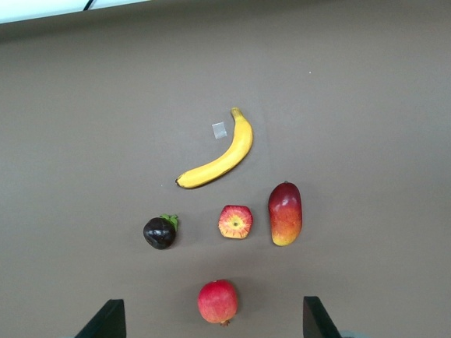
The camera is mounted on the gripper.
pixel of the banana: (222, 156)
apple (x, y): (235, 223)
